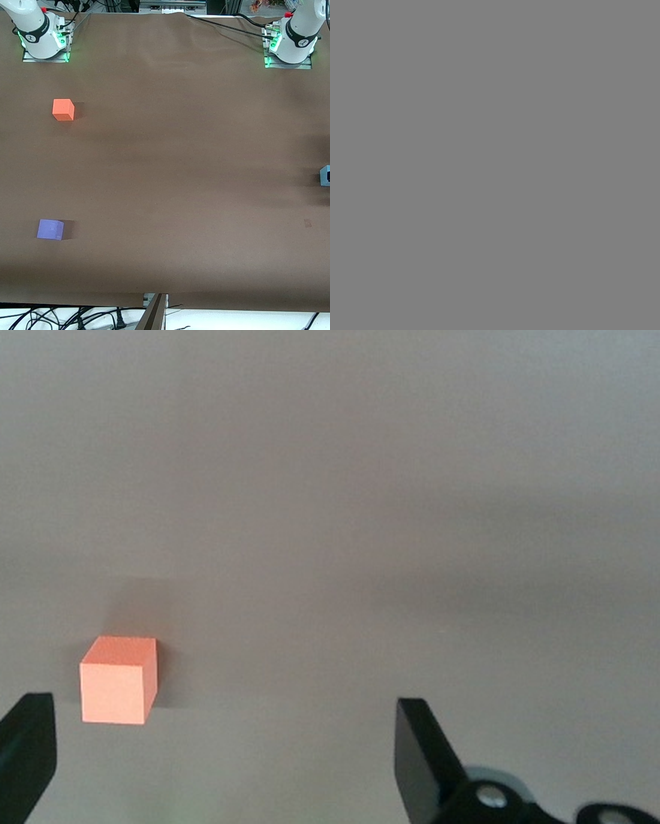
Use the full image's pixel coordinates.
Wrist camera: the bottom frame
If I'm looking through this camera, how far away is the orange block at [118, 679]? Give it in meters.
0.548 meters
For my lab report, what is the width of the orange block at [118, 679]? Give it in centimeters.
7.6 centimeters
